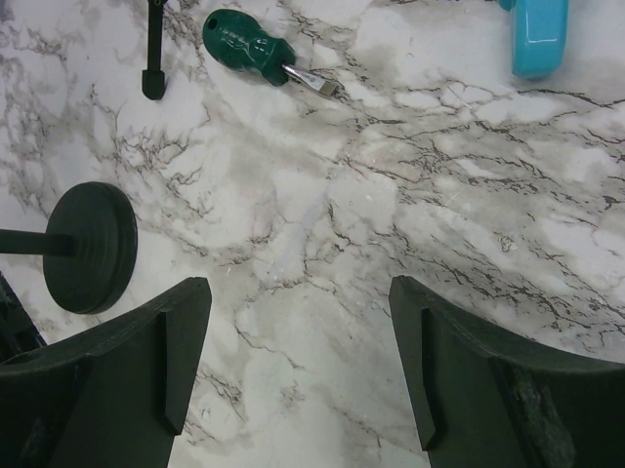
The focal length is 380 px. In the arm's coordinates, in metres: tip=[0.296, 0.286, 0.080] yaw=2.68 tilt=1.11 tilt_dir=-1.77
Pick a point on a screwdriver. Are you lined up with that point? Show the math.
Screwdriver: at (237, 43)
Where the gripper would land, going straight down: (361, 290)
Error right in the picture ≈ -0.059 m
Error up in the picture ≈ 0.147 m
Picture right, in the arm's axes = (cos(yaw), sin(yaw)) = (cos(2.68), sin(2.68)) = (-0.895, 0.445)
Picture up, in the arm's axes = (-sin(yaw), cos(yaw)) = (-0.445, -0.895)
Move = error right × picture right + error up × picture up = -0.059 × (-0.895, 0.445) + 0.147 × (-0.445, -0.895) = (-0.013, -0.158) m
New position = tip + move = (0.296, 0.286) + (-0.013, -0.158) = (0.283, 0.128) m
Length of the move = √((-0.013)² + (-0.158)²) = 0.159 m
Lined up (within 0.02 m)? 0.159 ≥ 0.02, so no
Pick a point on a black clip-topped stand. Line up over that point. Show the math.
Black clip-topped stand: at (88, 244)
Where the gripper would land, going straight down: (361, 290)
Error right in the picture ≈ -0.216 m
Error up in the picture ≈ 0.041 m
Picture right, in the arm's axes = (cos(yaw), sin(yaw)) = (cos(2.68), sin(2.68)) = (-0.895, 0.445)
Picture up, in the arm's axes = (-sin(yaw), cos(yaw)) = (-0.445, -0.895)
Move = error right × picture right + error up × picture up = -0.216 × (-0.895, 0.445) + 0.041 × (-0.445, -0.895) = (0.175, -0.133) m
New position = tip + move = (0.296, 0.286) + (0.175, -0.133) = (0.471, 0.153) m
Length of the move = √(0.175² + (-0.133)²) = 0.220 m
Lined up before the move (within 0.02 m)? 0.220 ≥ 0.02, so no
